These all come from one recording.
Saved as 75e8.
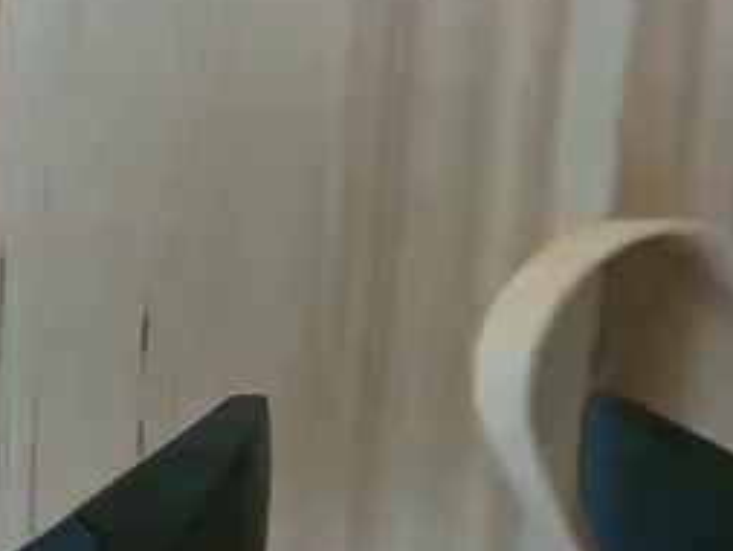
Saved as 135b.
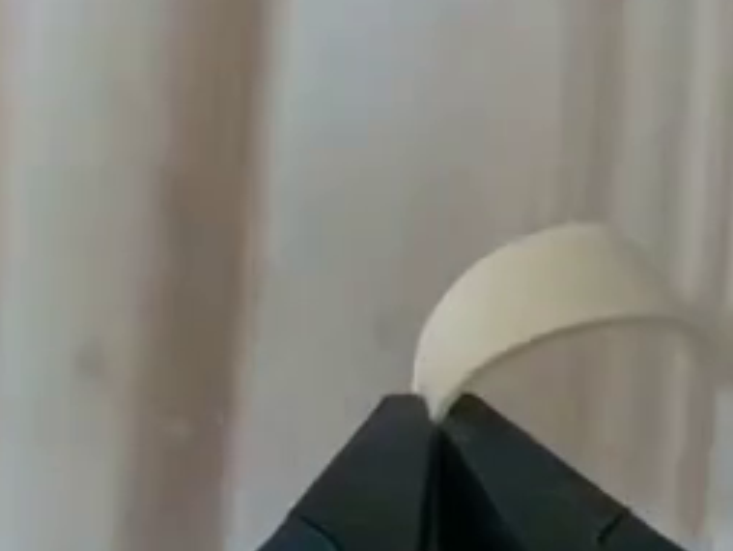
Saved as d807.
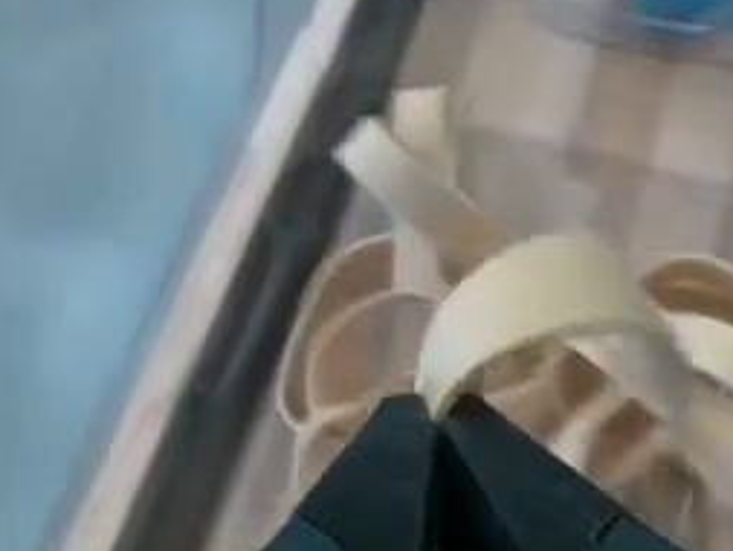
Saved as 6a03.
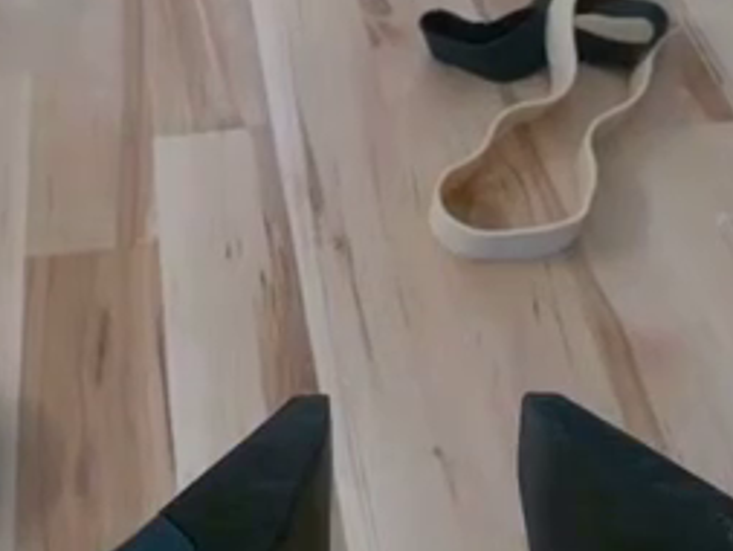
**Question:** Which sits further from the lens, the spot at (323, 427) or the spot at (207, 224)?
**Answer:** spot at (207, 224)

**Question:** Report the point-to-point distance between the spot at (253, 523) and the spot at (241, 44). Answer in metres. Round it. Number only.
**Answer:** 0.32

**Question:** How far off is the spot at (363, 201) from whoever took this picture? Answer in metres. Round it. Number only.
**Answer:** 0.33

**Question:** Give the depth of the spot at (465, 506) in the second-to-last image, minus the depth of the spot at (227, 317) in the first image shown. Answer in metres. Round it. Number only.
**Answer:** -0.05

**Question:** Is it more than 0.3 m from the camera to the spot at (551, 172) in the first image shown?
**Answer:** no

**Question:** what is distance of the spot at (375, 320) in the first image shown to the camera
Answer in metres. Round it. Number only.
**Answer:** 0.14

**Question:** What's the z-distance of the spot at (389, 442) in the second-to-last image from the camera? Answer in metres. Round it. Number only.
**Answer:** 0.09

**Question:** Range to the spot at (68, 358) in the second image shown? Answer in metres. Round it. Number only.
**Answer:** 0.15

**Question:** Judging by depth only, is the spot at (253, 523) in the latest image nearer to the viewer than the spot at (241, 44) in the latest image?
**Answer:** yes

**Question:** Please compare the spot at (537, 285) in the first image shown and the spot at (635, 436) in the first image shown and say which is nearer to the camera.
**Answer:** spot at (635, 436) in the first image shown

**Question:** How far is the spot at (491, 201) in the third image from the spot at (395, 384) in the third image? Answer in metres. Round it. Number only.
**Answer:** 0.08

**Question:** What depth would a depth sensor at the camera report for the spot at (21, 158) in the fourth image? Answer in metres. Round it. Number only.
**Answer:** 0.33

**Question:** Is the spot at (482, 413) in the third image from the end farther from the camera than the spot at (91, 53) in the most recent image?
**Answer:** no

